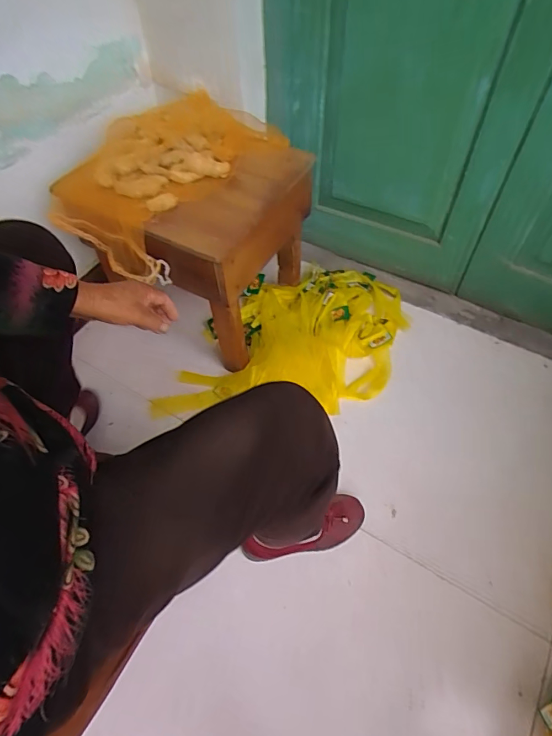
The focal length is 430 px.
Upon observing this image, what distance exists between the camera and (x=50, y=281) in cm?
47.7

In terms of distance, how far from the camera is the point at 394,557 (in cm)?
79.1

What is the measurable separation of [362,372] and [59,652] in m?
0.816

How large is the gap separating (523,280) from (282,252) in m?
0.600

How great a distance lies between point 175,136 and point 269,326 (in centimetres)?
45.7

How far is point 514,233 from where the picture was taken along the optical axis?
99.7 cm

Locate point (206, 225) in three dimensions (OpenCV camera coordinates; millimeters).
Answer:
(-120, -247, 742)

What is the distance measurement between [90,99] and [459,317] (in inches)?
40.13

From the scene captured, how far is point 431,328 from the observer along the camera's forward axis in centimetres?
112.1

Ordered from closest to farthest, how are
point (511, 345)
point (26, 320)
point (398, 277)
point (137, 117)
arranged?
1. point (26, 320)
2. point (137, 117)
3. point (511, 345)
4. point (398, 277)

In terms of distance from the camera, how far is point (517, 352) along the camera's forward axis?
1.070 m

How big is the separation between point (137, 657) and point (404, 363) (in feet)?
2.710

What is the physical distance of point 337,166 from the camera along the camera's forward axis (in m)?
1.152

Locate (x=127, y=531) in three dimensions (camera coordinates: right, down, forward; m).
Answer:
(-0.138, 0.152, 0.398)

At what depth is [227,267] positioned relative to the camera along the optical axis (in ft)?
2.419

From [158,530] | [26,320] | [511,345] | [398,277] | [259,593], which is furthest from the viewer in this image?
[398,277]

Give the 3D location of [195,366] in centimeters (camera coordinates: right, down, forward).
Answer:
(-19.9, -0.3, 105.3)

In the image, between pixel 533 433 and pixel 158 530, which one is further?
pixel 533 433

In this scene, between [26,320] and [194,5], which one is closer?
[26,320]

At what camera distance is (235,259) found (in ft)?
2.432

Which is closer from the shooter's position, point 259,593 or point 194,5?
point 259,593

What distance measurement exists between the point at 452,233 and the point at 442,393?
40.4 centimetres

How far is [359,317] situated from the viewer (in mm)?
1059
